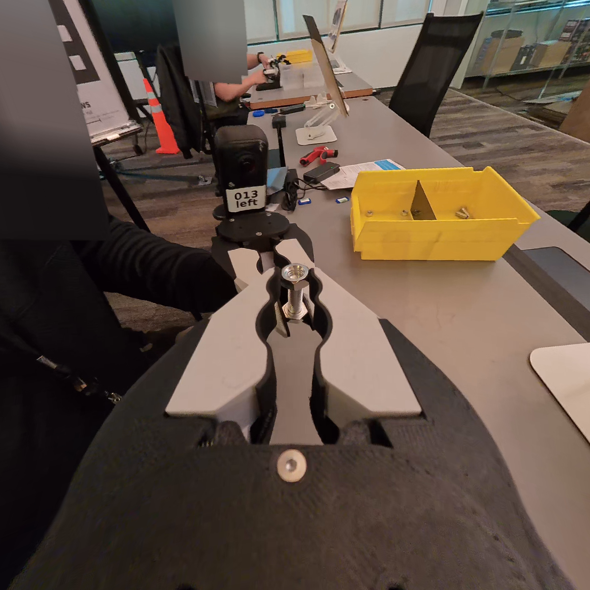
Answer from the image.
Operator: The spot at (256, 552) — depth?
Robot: approximately 1.5 inches
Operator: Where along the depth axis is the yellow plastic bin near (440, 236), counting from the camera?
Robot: approximately 17.9 inches
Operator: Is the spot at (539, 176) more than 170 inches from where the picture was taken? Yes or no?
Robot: no
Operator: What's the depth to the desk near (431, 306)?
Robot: approximately 17.1 inches
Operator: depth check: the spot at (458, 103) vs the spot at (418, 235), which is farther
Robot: the spot at (458, 103)
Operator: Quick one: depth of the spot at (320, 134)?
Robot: approximately 43.5 inches
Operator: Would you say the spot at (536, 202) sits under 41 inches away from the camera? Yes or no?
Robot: no
